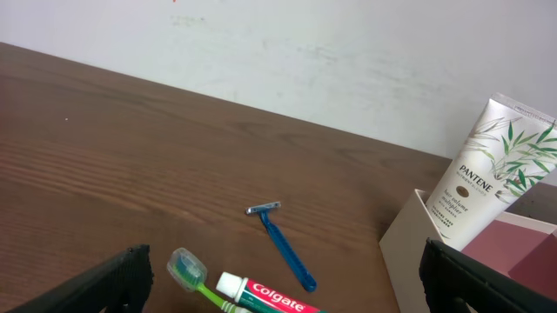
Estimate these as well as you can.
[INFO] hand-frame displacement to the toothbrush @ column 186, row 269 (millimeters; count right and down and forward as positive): [-81, 122, 105]
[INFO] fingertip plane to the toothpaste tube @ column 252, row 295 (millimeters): 92
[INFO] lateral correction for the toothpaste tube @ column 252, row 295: left
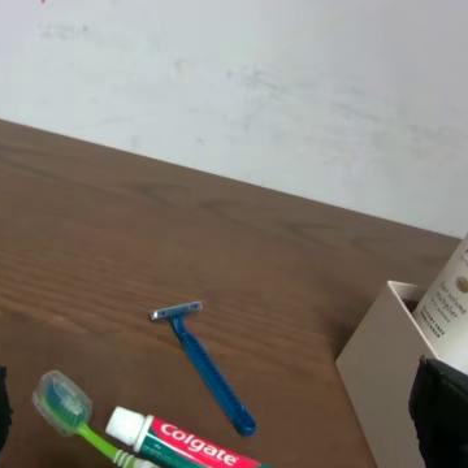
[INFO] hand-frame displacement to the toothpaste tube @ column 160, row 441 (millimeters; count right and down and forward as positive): [-23, 141, 94]
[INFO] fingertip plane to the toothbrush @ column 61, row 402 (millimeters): 107
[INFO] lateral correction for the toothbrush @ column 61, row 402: left
